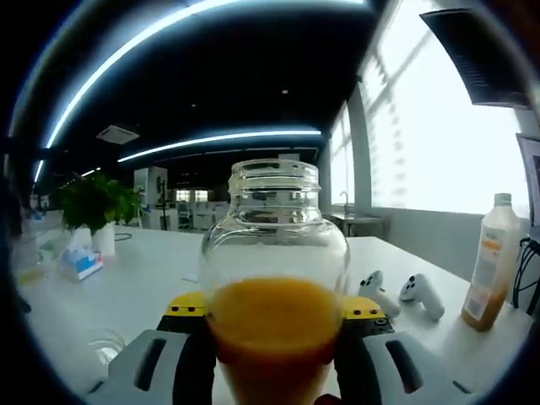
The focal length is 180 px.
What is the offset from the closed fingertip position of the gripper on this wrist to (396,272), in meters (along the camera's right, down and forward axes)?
(0.323, 0.130, 0.273)

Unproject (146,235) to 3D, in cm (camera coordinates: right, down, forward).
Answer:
(-77.1, 16.6, 82.8)

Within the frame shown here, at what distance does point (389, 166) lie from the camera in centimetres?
145.5

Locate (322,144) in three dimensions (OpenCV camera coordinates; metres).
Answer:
(1.195, -1.695, 4.534)

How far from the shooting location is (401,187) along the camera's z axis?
1.271 meters

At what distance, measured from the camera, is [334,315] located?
64mm

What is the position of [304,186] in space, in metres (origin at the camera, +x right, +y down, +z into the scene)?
(0.011, -0.009, 0.073)

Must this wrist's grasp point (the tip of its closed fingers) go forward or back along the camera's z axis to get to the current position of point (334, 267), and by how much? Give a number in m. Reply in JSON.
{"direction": "back", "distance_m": 0.060}

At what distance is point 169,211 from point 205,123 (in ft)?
7.736

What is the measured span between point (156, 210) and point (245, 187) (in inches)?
181.83

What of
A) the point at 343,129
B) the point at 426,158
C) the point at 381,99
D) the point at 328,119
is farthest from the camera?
the point at 328,119

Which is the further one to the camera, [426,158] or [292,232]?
[426,158]

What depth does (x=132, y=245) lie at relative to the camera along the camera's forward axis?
0.609m

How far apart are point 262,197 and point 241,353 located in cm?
6.7

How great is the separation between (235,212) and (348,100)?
308.3 cm

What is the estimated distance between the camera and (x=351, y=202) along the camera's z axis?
2.595m

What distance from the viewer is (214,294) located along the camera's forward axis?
6.4 centimetres

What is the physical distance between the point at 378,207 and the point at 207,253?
6.460 feet

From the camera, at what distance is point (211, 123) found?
337.3 cm

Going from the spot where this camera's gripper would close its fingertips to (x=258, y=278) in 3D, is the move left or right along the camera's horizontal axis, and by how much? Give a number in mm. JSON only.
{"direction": "left", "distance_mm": 18}

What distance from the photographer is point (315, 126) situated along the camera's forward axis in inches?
151.47

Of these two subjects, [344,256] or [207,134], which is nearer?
[344,256]

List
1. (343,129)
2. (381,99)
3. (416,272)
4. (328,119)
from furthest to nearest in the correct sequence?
(328,119) → (343,129) → (381,99) → (416,272)

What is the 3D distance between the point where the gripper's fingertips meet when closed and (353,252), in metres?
0.592

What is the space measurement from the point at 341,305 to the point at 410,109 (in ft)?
5.149

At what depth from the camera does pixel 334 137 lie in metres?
3.510
